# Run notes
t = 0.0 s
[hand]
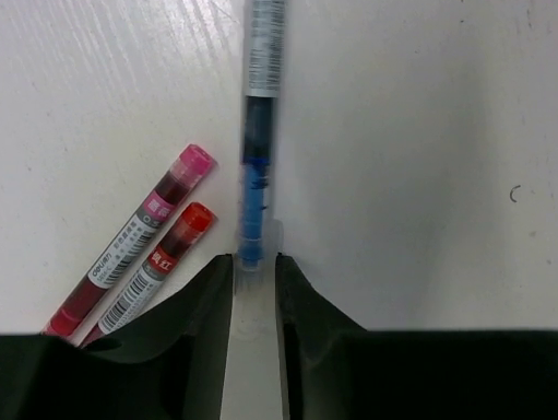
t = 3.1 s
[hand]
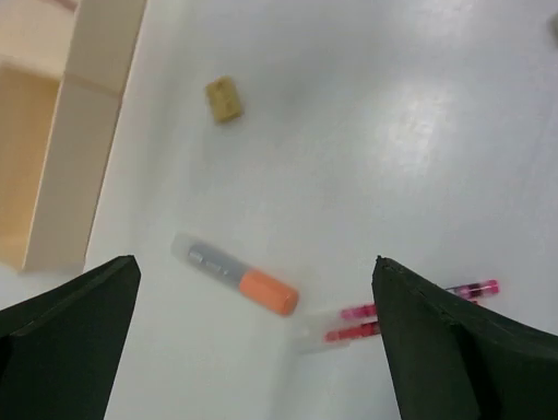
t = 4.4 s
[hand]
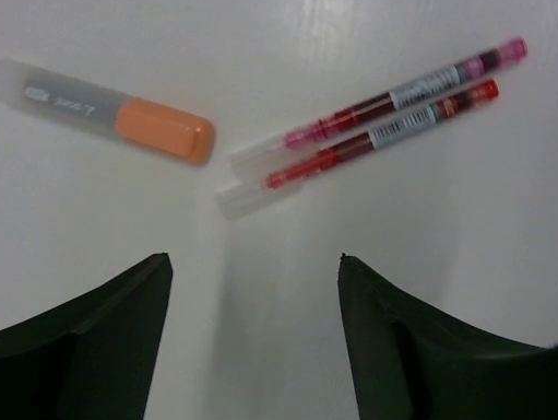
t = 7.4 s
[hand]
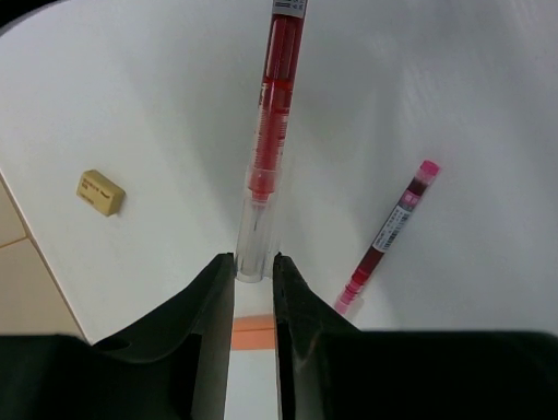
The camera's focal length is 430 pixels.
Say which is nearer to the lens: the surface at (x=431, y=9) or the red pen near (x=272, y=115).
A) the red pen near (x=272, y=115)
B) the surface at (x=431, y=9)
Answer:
A) the red pen near (x=272, y=115)
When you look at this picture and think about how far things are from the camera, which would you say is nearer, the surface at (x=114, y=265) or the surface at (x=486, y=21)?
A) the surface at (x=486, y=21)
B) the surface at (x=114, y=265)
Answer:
A) the surface at (x=486, y=21)
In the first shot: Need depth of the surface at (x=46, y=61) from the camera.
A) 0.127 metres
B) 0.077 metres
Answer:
A) 0.127 metres
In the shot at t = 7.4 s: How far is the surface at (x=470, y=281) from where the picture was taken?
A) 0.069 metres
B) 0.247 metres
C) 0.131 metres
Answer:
B) 0.247 metres
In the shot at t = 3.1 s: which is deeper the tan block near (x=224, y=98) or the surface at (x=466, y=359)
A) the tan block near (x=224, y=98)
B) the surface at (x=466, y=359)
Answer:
A) the tan block near (x=224, y=98)
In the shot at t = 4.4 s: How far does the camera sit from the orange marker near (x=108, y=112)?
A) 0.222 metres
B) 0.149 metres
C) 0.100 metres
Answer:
A) 0.222 metres
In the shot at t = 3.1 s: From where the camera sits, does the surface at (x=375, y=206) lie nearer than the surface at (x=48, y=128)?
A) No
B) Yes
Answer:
B) Yes
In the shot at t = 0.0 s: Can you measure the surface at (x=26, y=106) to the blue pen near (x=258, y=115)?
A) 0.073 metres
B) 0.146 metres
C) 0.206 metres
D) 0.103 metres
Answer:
A) 0.073 metres
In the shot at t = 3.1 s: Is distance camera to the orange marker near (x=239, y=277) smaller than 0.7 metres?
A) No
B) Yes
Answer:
B) Yes
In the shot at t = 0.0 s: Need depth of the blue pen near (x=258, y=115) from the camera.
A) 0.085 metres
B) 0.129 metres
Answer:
B) 0.129 metres
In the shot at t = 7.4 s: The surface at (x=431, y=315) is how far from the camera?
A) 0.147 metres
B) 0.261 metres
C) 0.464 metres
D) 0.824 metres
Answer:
B) 0.261 metres
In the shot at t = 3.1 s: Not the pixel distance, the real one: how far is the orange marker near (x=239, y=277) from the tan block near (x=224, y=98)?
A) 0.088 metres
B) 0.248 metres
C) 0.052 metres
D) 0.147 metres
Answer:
D) 0.147 metres
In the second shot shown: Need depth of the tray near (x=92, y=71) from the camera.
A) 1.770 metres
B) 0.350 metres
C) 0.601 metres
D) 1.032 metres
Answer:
B) 0.350 metres
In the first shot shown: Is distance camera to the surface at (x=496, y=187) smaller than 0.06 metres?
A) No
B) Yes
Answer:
A) No
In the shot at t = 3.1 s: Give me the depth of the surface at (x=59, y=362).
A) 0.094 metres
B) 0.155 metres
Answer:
A) 0.094 metres
